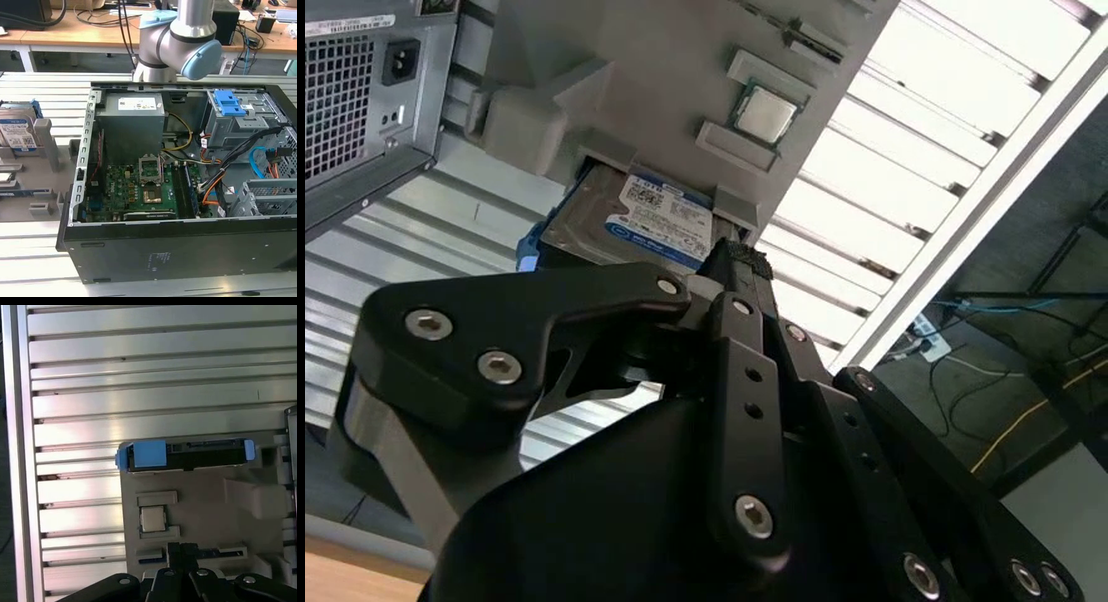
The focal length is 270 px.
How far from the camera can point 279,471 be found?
1.223ft

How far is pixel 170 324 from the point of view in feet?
1.27

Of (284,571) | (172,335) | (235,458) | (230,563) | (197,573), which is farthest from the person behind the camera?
(172,335)

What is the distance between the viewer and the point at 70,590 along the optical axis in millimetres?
377

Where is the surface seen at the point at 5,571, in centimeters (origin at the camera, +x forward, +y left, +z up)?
(122.2, 63.7, -52.7)

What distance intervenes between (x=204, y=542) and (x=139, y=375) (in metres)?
0.25

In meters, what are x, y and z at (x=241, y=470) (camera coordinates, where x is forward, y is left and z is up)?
(0.368, -0.129, -0.024)

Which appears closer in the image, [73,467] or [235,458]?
[235,458]

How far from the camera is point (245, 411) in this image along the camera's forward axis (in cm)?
37.7

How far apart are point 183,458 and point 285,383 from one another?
25.3 cm

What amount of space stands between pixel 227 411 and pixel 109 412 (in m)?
0.17

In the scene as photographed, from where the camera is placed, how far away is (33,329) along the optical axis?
39.1cm

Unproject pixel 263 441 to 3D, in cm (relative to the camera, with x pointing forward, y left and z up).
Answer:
(37.0, -16.2, 1.7)

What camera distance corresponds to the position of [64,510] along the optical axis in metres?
0.38

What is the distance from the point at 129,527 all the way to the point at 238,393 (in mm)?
243

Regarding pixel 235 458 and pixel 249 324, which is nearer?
pixel 235 458

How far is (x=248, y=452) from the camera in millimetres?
212

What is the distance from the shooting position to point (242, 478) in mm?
367

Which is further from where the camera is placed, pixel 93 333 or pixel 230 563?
pixel 93 333

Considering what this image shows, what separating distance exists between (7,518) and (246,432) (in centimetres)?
119.3

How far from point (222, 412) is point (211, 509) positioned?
5.43 inches

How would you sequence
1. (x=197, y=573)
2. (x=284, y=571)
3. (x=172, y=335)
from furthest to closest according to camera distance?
(x=172, y=335) > (x=284, y=571) > (x=197, y=573)

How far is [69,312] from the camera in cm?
39.2
